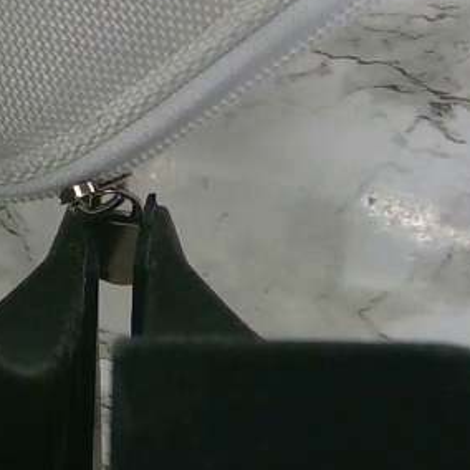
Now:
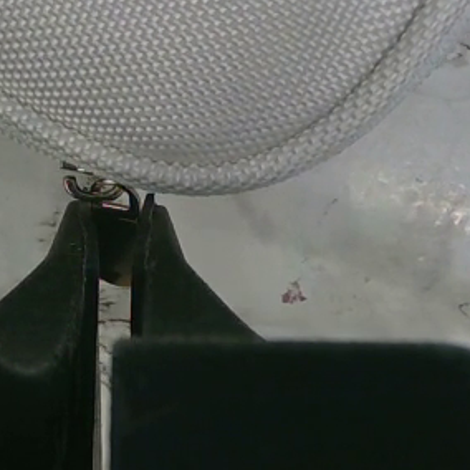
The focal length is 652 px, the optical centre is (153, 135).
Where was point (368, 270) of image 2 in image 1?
[265, 281]
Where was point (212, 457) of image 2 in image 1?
on the gripper
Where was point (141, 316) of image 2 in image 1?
on the gripper
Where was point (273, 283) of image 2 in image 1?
hidden
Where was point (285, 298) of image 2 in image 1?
hidden
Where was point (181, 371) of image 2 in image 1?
on the gripper
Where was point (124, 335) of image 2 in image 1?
on the gripper
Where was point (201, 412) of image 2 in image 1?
on the gripper
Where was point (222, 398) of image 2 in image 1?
on the gripper
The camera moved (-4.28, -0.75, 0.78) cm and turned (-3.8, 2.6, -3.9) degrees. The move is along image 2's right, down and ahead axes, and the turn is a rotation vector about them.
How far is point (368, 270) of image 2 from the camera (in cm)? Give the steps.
In image 1: (265, 281)
Lens distortion: small
Corrected for the turn = (265, 281) rotated by (3.8, -2.6, 3.9) degrees = (225, 242)
Disparity in x = 225 - 368 = -143 px
Pixels from centre = 225 - 153 = 72 px
Depth = (focal length * move right - pixels from centre * move ahead) / disparity = (652 * (-4.28) - 72 * 0.78) / (-143) = (-2790.56 - 56.16) / (-143) = -2846.72 / (-143) = 19.9 cm
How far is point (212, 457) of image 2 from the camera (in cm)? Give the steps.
In image 1: it moves with the camera, so can't triangulate
Estimated depth ≈ 3.0 cm
